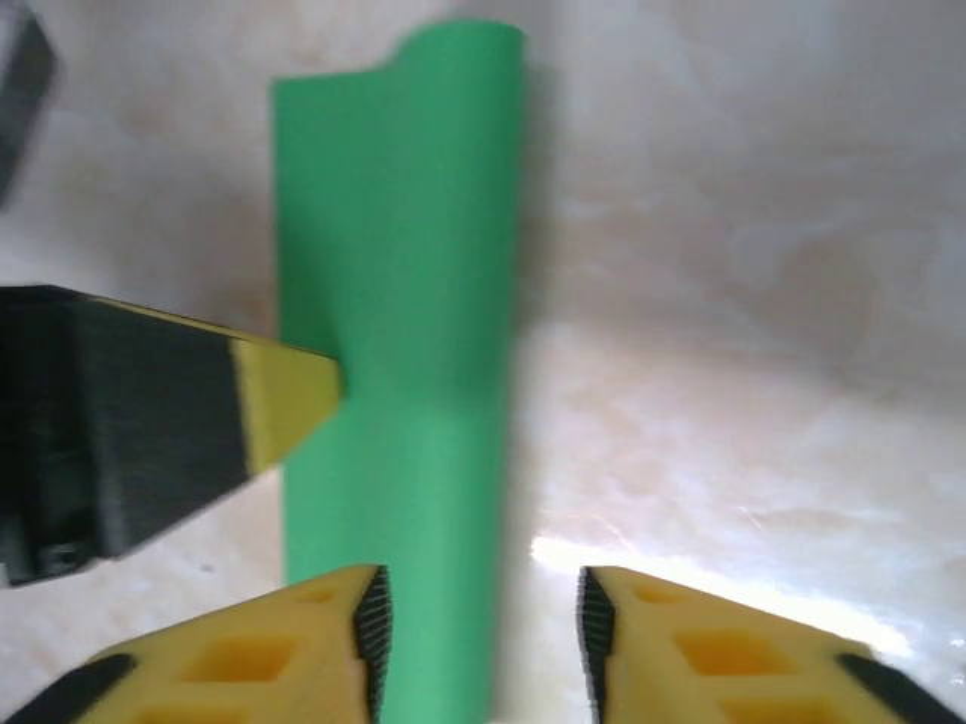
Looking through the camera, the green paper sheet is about 6.0 inches away.
